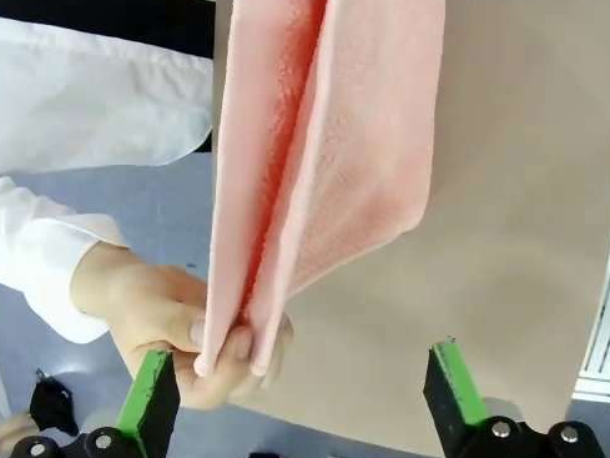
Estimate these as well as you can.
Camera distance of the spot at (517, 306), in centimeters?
57.1 cm.

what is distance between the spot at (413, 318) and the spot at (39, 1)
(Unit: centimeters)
63.2 cm.

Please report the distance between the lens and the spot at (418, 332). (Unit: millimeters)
634 mm.

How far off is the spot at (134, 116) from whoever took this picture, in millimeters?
582 mm.

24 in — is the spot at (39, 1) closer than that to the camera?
Yes.

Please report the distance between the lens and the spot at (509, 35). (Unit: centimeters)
50.1 cm.

